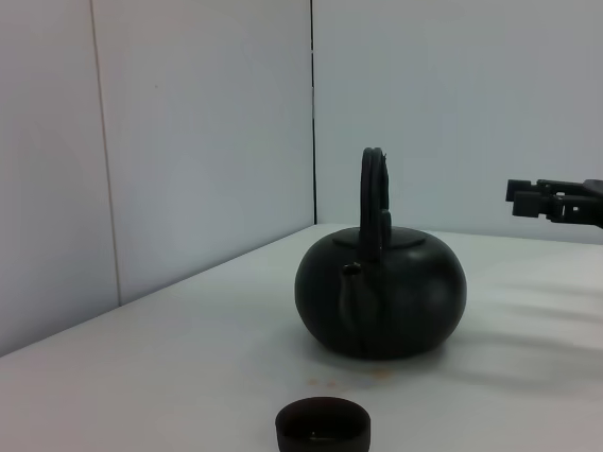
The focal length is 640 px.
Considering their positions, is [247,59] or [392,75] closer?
[247,59]

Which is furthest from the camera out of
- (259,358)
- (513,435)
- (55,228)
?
(55,228)

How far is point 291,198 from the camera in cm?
92.7

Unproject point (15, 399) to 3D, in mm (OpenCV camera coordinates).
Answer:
(-200, 122, 453)

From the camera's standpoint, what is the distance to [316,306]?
19.05 inches

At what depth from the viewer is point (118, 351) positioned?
20.82 inches

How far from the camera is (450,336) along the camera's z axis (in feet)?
1.754

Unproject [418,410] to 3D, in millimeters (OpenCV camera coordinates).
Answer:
(75, 119, 417)

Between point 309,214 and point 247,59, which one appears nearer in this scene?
point 247,59

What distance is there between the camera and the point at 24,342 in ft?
1.832

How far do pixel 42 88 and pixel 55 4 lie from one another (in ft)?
0.239

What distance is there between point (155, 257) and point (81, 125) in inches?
6.53

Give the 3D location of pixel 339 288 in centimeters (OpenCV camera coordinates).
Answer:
(2.7, 4.5, 46.8)

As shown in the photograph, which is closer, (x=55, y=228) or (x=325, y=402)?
(x=325, y=402)

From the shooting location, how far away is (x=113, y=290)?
0.643m

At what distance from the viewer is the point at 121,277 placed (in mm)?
651

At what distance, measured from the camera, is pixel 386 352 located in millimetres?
474

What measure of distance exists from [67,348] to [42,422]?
12.7 cm

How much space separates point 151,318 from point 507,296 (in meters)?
0.342

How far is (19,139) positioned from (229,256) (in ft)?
1.069

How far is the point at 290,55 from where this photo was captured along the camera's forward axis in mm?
888

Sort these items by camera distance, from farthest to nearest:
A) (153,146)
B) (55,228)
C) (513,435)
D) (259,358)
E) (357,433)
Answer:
(153,146) > (55,228) > (259,358) > (513,435) > (357,433)

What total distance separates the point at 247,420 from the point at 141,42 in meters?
0.406
